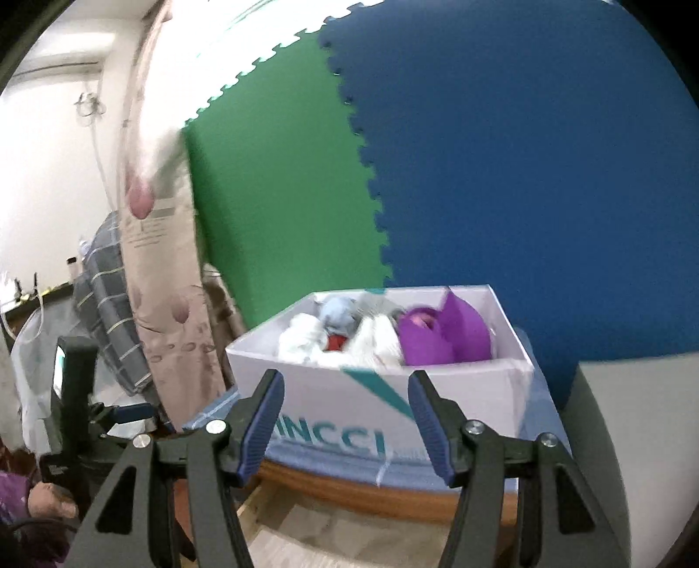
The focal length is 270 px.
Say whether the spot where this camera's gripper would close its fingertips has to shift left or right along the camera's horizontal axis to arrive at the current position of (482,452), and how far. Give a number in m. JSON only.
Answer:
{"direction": "right", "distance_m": 0.040}

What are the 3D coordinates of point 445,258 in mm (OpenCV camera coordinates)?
(205, -86, 517)

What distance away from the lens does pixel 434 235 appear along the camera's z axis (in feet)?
1.69

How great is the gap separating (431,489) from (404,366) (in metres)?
0.12

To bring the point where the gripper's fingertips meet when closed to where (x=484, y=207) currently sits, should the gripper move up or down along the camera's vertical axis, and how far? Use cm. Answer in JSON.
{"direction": "up", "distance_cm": 21.6}

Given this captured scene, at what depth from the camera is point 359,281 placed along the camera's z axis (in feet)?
2.09

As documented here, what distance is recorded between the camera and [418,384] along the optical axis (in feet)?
0.35

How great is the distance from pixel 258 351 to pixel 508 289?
47.0 centimetres

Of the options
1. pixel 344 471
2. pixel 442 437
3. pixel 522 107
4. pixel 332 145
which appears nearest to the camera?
pixel 442 437

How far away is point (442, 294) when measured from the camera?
384 mm

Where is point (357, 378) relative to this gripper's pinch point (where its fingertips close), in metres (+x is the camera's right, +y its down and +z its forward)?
(0.009, 0.024, 0.077)

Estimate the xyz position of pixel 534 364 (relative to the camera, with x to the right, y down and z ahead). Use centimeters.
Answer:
(30.1, 10.0, 33.9)

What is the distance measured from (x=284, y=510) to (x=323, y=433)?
0.915 ft

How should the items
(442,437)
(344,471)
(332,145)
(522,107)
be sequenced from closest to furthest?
(442,437) < (344,471) < (522,107) < (332,145)

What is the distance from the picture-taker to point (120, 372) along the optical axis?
0.79m

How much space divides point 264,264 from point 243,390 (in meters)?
0.54

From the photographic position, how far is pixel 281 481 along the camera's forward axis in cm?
23.1

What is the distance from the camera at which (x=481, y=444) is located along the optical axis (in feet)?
0.22

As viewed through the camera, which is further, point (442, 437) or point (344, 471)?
point (344, 471)

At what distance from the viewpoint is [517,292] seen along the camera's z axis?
46.1 cm

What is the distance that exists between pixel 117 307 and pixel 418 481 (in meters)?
1.08

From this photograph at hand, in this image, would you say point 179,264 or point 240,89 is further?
point 179,264

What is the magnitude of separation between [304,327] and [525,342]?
15.47 inches

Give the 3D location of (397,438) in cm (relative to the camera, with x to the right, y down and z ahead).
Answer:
(4.7, 12.3, 21.6)

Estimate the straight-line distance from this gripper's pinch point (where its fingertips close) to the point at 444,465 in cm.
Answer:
7.0

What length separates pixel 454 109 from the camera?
0.38 m

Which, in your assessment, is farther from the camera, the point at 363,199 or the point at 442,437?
the point at 363,199
